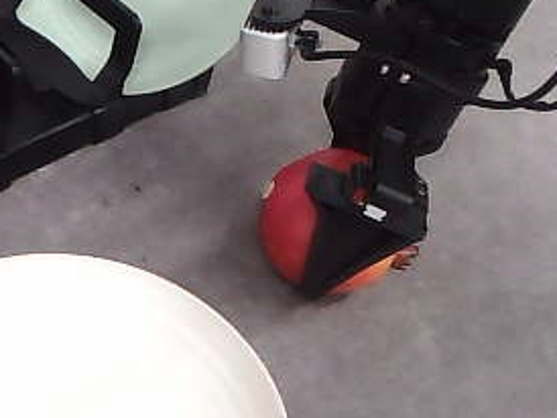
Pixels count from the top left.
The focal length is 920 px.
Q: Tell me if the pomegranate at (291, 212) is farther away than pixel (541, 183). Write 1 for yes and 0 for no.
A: 0
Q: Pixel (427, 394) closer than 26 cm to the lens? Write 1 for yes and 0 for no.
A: 0
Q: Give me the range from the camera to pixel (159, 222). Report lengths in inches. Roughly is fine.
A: The camera is 21 in from pixel (159, 222).
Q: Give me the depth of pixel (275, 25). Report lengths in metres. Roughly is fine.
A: The depth is 0.44 m.
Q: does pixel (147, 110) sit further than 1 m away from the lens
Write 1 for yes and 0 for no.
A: 0
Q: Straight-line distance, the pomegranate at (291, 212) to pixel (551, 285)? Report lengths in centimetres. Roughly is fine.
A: My estimate is 20 cm.
